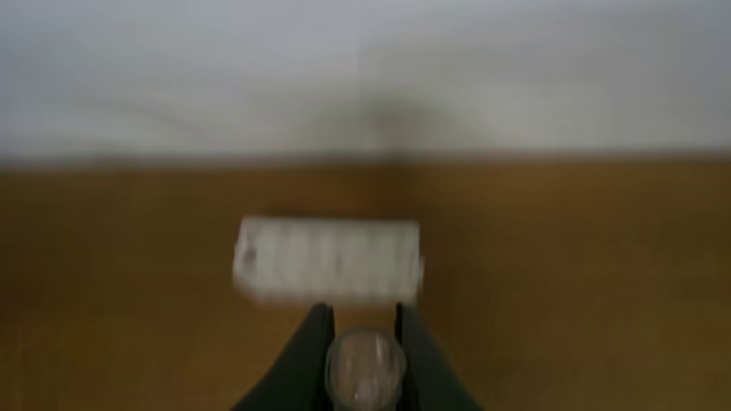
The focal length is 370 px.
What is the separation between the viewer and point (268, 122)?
0.445 metres

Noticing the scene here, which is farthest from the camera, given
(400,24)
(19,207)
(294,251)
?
(19,207)

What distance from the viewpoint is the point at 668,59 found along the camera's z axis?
34.9 centimetres

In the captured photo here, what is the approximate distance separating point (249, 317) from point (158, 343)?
0.104 meters

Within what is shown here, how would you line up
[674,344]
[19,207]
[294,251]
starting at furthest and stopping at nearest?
[19,207] > [674,344] > [294,251]

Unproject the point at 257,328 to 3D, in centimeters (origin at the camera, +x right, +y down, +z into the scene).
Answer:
(-12.1, 13.4, 41.8)

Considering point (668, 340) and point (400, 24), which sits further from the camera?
point (668, 340)

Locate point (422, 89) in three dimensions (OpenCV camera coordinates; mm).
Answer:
(59, -126, 393)

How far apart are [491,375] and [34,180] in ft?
2.162

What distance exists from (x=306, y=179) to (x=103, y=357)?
31.0 centimetres

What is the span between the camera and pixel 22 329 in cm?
43.0

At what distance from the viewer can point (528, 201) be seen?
47.5cm

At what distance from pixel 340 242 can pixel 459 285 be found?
158 mm

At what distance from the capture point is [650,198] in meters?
0.468

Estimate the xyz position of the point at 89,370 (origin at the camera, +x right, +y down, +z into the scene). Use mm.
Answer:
(-302, 177, 404)

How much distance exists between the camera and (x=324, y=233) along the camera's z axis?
14.51 inches

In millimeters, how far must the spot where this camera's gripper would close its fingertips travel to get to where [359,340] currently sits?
14

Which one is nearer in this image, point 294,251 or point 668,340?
point 294,251

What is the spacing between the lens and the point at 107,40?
34.5cm

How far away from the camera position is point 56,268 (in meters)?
0.464

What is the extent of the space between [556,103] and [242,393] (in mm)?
456

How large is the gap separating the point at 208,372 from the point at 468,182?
384 millimetres

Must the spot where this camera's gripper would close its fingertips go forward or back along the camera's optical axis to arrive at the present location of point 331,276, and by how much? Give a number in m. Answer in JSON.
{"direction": "forward", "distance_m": 0.256}

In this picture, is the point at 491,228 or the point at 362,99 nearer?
the point at 362,99

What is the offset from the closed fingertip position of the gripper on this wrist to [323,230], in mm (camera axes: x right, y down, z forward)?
(-42, -8, 273)

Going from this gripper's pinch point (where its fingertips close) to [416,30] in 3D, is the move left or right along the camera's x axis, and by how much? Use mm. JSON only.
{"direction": "right", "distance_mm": 45}

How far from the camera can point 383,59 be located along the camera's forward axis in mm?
360
